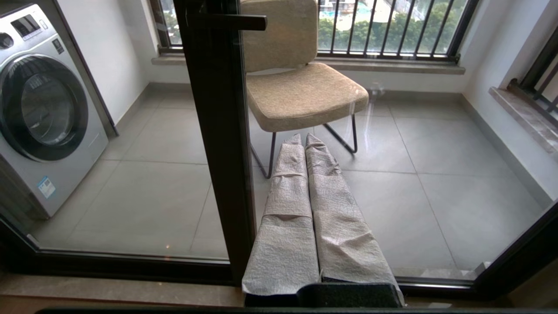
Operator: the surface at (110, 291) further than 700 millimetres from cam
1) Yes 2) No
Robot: 1) Yes
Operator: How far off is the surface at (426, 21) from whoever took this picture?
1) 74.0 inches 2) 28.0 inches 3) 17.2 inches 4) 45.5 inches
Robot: 1) 74.0 inches
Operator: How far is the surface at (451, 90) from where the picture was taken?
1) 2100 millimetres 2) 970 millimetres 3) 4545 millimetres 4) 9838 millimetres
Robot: 1) 2100 millimetres
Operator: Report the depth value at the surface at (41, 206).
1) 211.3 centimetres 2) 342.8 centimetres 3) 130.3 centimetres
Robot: 3) 130.3 centimetres
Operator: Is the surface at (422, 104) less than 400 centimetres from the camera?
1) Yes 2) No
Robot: 1) Yes
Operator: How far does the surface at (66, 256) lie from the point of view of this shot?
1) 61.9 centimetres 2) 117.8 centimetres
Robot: 2) 117.8 centimetres
